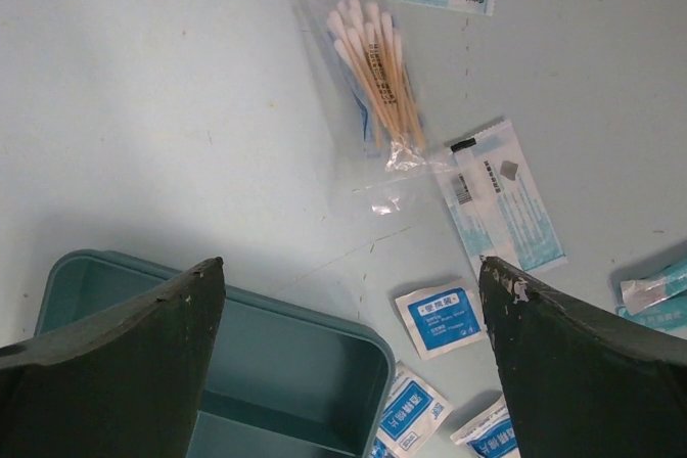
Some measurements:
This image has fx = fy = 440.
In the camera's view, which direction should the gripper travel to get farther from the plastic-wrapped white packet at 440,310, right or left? left
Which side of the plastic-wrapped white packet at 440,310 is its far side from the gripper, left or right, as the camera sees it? right
